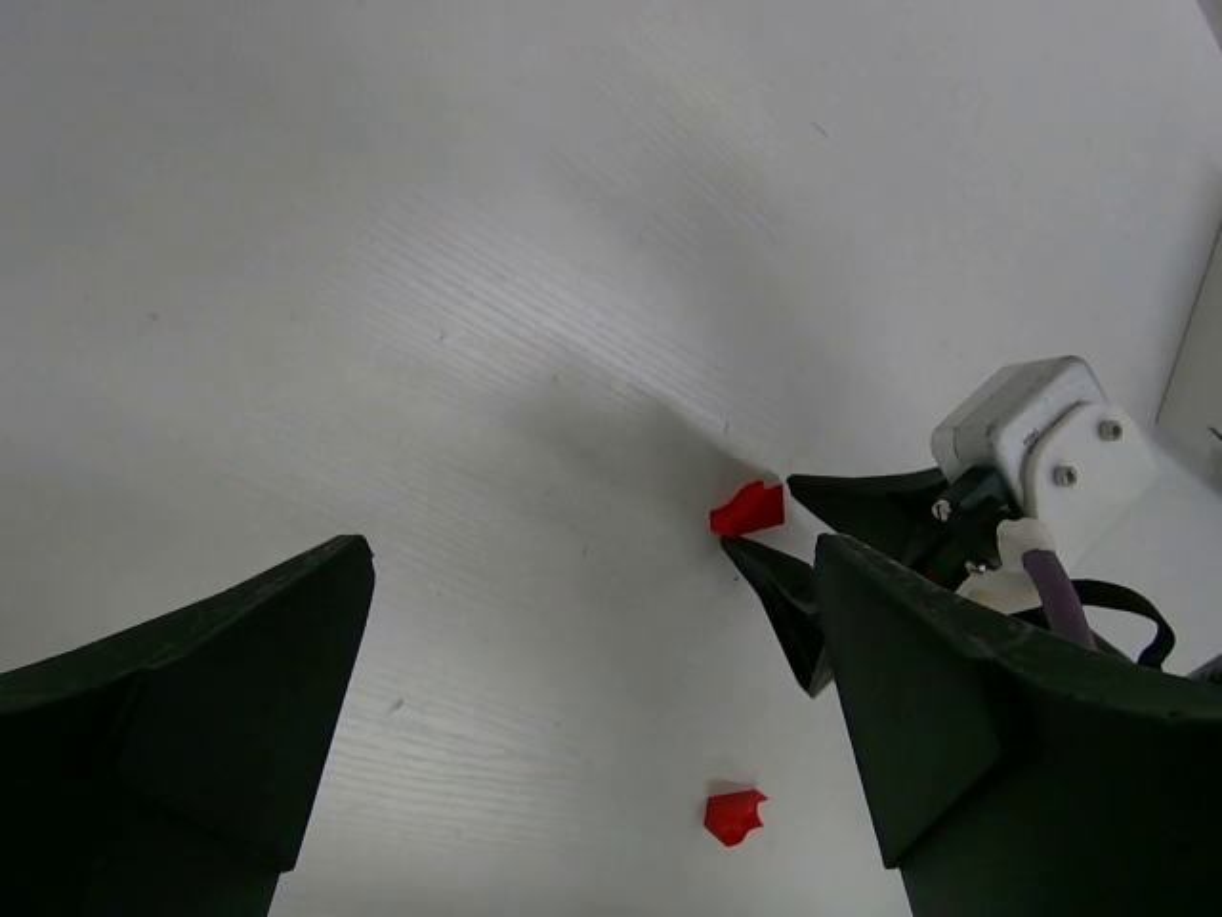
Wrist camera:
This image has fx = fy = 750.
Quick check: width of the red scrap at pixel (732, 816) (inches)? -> 1.1 inches.
